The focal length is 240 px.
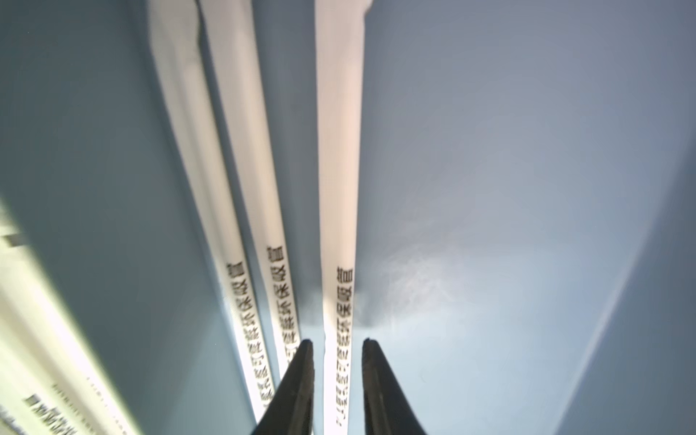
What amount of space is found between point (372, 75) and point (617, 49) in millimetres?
66

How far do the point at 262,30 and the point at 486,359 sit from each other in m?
0.147

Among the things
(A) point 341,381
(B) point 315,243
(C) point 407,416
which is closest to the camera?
(C) point 407,416

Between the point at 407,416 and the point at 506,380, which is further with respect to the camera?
the point at 506,380

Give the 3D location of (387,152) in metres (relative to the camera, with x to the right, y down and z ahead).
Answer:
(0.013, -0.018, 0.076)

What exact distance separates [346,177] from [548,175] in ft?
0.213

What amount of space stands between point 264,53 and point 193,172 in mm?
44

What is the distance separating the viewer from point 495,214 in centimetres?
8.3

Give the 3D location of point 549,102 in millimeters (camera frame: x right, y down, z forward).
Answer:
(59, -30, 70)

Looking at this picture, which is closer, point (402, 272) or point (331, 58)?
point (331, 58)

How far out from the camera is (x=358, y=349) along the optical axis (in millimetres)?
109

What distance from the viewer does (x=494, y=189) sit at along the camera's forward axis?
80 millimetres

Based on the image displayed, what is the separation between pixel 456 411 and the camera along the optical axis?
0.127 meters

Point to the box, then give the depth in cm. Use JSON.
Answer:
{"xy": [489, 150], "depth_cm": 7.5}

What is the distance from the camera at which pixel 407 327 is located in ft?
0.340

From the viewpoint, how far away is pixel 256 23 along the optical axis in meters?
0.066

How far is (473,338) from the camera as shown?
10.6cm

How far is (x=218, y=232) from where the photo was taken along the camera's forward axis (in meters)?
0.091
